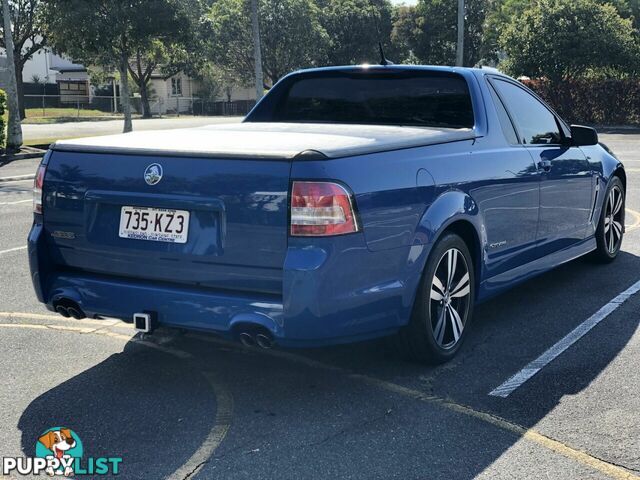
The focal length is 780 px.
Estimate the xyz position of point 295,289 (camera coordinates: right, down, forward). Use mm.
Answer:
(-114, 231, 3645)

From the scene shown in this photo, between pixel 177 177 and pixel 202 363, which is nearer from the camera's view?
pixel 177 177

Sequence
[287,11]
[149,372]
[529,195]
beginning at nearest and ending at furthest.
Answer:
[149,372]
[529,195]
[287,11]

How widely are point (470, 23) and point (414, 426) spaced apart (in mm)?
63668

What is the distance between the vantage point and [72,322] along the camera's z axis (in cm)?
555

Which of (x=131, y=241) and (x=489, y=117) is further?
(x=489, y=117)

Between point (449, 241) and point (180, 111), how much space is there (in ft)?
220

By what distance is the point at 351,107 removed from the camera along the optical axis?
5.73 m

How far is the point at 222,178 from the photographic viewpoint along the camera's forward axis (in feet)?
12.5

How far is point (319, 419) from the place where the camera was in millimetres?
3811

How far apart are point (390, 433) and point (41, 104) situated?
6168 centimetres

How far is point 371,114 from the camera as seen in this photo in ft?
18.5

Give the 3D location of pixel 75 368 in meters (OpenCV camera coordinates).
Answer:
(-1.43, 0.75, 4.57)

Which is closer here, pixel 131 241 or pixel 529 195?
pixel 131 241

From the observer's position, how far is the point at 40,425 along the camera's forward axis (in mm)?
3738

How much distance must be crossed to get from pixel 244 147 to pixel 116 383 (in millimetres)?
1517

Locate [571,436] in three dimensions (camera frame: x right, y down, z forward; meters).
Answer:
(1.16, 0.91, 3.62)

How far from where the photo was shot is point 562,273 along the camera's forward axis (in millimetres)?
6949

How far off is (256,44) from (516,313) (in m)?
20.5

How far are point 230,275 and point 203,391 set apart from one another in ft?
2.42

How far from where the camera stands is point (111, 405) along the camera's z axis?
3992 millimetres

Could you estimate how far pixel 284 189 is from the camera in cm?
370

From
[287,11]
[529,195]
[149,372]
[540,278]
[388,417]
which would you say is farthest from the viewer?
[287,11]
